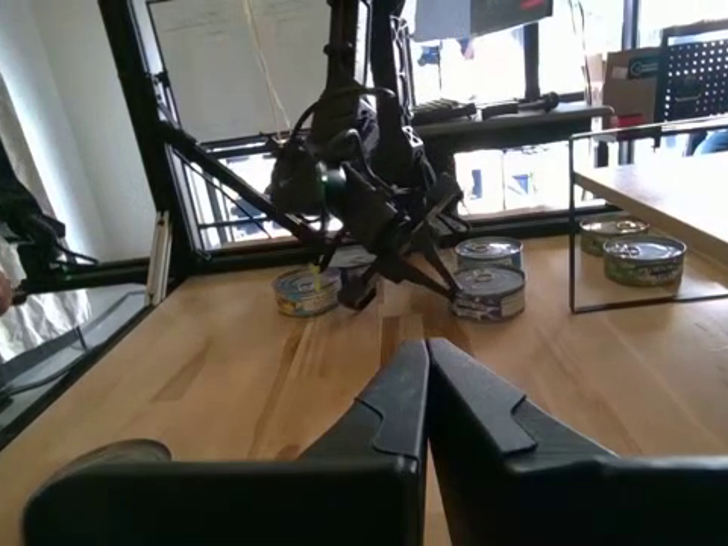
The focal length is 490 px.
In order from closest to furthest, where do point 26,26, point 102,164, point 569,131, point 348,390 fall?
point 348,390 → point 569,131 → point 26,26 → point 102,164

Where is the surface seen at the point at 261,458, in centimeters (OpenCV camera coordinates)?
(-7.5, 13.6, 36.3)

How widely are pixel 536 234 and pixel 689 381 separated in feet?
1.31

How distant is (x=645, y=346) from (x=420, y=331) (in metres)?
0.21

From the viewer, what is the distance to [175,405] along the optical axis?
445 millimetres

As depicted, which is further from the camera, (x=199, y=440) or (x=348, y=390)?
(x=348, y=390)

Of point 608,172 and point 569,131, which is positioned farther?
point 569,131

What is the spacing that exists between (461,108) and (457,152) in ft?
0.41

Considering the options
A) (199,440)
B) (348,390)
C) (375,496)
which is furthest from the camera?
(348,390)

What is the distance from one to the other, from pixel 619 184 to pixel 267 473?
16.69 inches

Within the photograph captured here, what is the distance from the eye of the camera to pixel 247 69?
2.21 metres

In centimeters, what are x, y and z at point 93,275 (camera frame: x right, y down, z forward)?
(-43.7, 0.4, 81.1)

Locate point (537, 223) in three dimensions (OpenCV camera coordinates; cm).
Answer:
(26.9, -7.6, 75.1)

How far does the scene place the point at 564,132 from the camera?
1.04 m

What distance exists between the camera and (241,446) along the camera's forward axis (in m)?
0.38

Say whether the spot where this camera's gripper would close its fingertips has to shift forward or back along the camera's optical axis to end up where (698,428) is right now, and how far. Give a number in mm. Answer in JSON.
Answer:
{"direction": "forward", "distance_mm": 217}

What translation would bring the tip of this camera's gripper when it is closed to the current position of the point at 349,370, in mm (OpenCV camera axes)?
(-28, 72, 353)

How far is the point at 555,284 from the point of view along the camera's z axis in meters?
0.58

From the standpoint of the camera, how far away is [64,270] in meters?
0.82

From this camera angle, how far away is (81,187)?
9.052 ft

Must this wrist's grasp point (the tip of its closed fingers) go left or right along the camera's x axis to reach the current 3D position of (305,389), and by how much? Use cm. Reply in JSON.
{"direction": "left", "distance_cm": 6.7}

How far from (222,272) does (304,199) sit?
0.34 m

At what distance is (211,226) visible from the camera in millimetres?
809

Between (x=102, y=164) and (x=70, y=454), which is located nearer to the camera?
(x=70, y=454)

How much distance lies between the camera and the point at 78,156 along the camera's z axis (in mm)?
2745

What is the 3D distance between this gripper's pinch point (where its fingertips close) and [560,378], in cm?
33.6

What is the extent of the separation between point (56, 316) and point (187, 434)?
8.210ft
